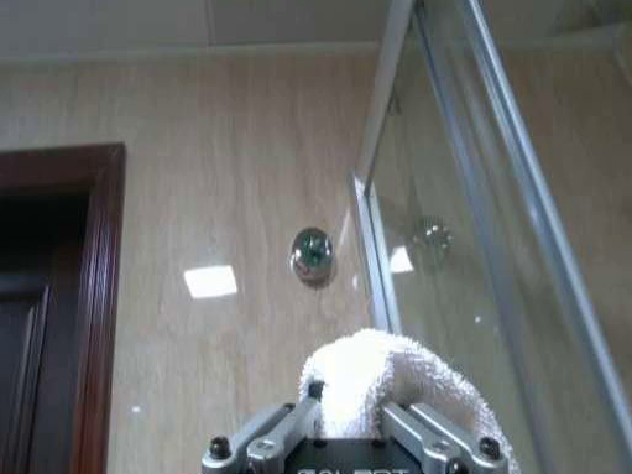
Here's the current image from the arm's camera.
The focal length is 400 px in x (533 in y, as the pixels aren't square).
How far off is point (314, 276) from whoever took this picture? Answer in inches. Roughly 32.0 inches from the viewpoint.
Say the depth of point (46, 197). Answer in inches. Its depth is about 33.9 inches.
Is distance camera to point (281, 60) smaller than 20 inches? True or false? False.
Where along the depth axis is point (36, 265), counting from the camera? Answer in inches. I'd estimate 35.2 inches.
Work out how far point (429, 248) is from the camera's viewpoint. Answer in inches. Roughly 26.4 inches.
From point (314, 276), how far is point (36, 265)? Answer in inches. Straight line: 24.4 inches.
